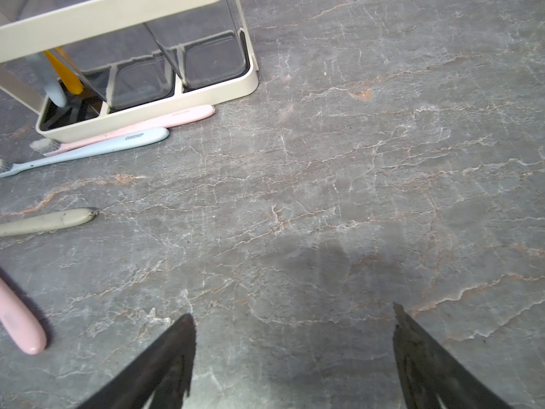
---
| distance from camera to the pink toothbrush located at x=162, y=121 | 0.239 m |
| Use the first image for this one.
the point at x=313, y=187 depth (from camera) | 0.188 m |
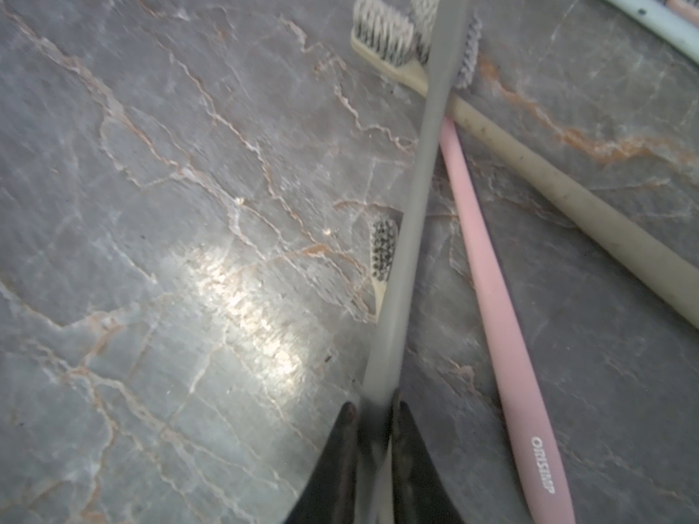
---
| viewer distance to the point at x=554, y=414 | 0.104 m |
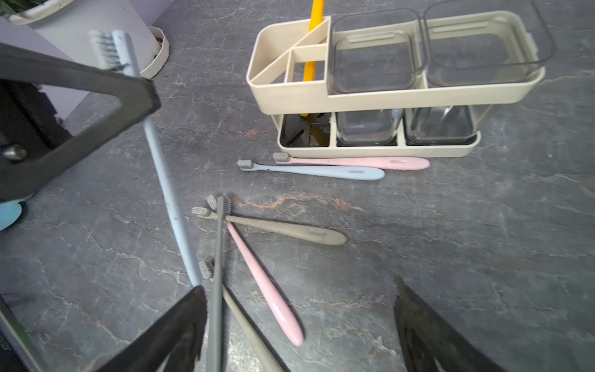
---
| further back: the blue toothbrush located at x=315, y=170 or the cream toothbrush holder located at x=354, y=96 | The blue toothbrush |
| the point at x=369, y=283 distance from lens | 0.208 m |
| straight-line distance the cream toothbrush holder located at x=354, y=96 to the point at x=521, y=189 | 0.199 m |
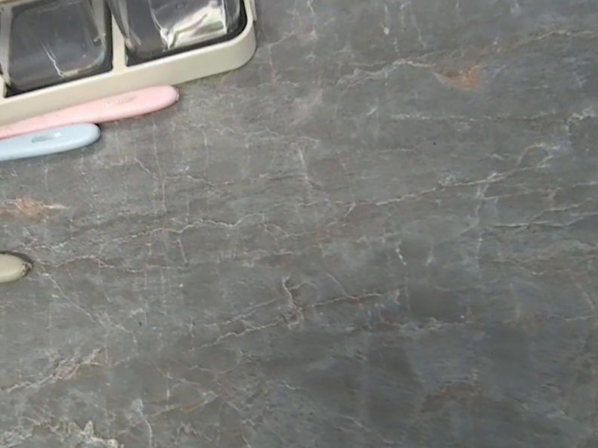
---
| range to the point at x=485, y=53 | 0.303 m |
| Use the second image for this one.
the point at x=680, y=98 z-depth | 0.099 m |
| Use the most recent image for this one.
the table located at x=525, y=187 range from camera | 0.272 m |
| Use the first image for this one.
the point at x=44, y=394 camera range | 0.172 m |
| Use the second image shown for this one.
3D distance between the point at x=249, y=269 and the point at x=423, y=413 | 0.081 m |
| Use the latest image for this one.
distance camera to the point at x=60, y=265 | 0.251 m |
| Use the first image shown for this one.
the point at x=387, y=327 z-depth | 0.142 m |
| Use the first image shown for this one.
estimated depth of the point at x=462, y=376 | 0.060 m |
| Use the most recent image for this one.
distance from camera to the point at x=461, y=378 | 0.236 m |
